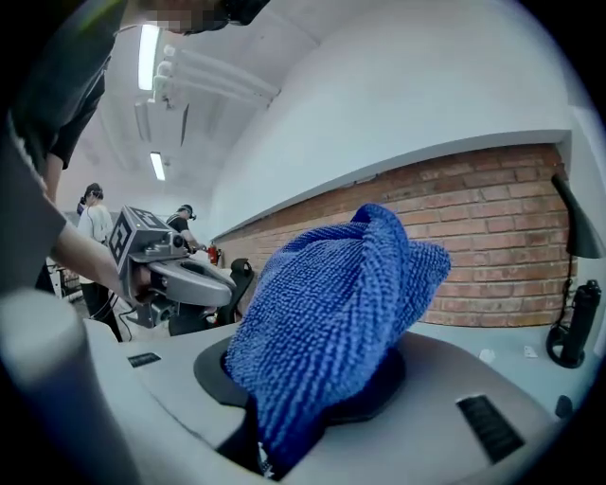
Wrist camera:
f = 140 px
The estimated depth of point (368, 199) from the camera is 0.669 m.
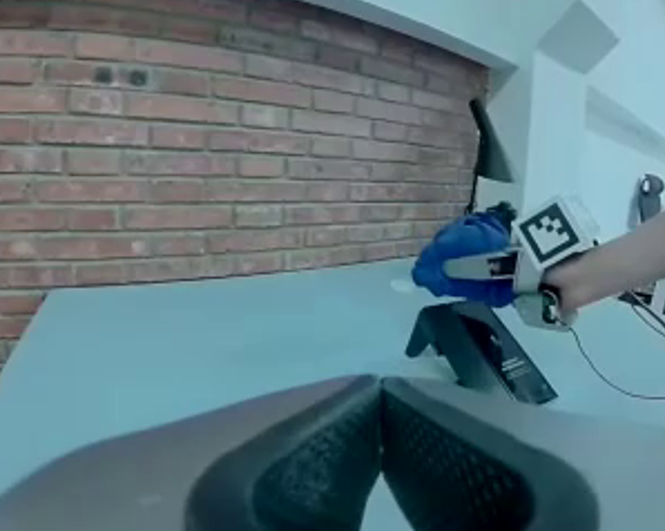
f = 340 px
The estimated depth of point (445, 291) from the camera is 0.462 m.
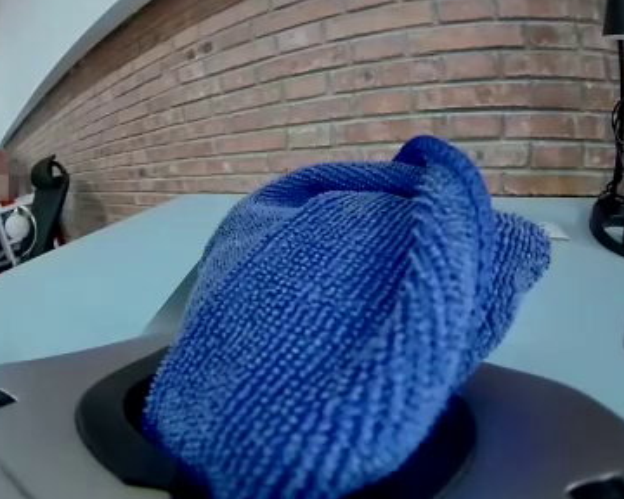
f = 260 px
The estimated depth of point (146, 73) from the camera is 0.670 m.
